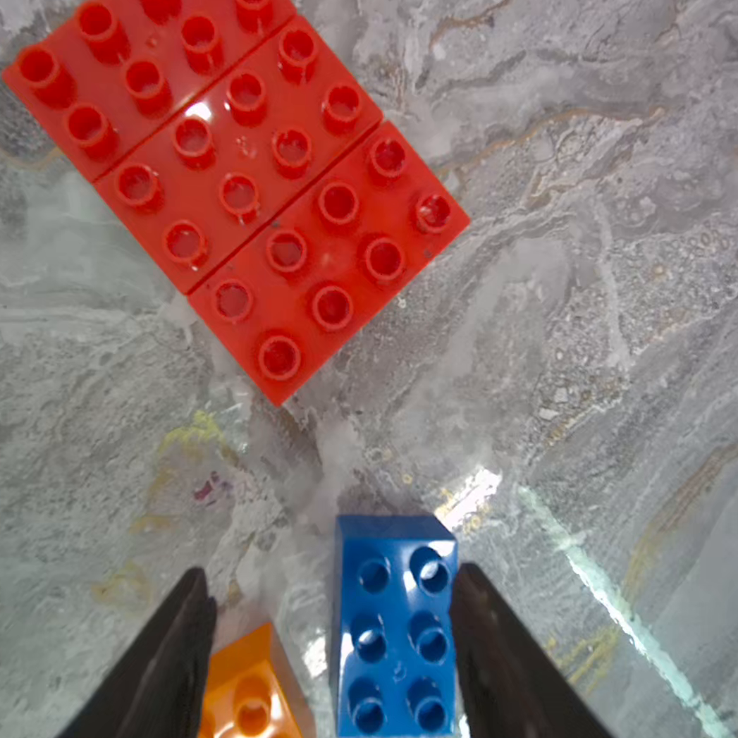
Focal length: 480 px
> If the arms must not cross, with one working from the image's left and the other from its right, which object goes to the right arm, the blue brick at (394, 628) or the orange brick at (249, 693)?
The blue brick.
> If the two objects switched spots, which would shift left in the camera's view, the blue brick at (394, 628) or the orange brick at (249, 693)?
The blue brick.
